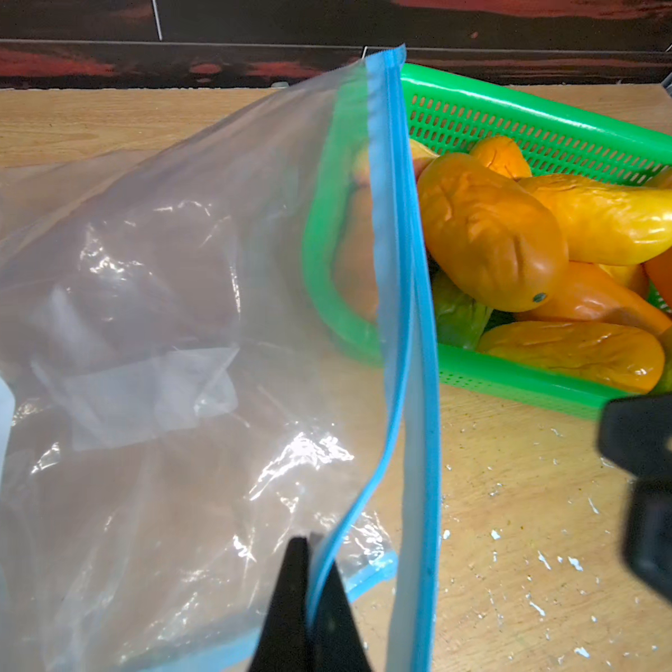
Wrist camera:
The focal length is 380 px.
Move the end effector until it points at the green basket at (564, 125) — how far in each direction, sideways and vertical? Answer in millimetres.
237 millimetres right, then 97 millimetres up
how far forward along the approach axis is the green basket at (564, 125) relative to the finger tips
Answer in millimetres.
321 millimetres
